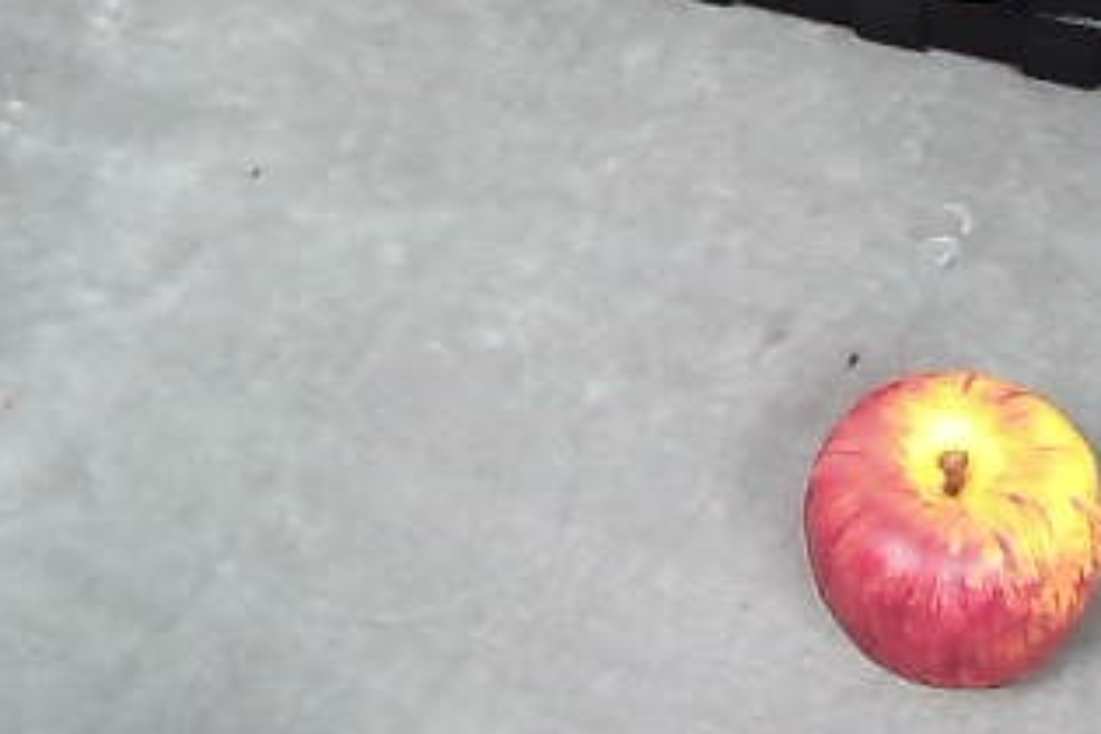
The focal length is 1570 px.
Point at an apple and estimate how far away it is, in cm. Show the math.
Position in the image: (959, 512)
Endpoints: (955, 375), (955, 686)
Size in the image = 686 − 375 = 311 px
Real size ≈ 7.4 cm
Depth = focal length × real size ÷ size in the image = 1570 × 7.4 ÷ 311 = 37.4 cm
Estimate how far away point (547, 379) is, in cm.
46.9
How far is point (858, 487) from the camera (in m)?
0.365
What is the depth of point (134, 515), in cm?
46.9
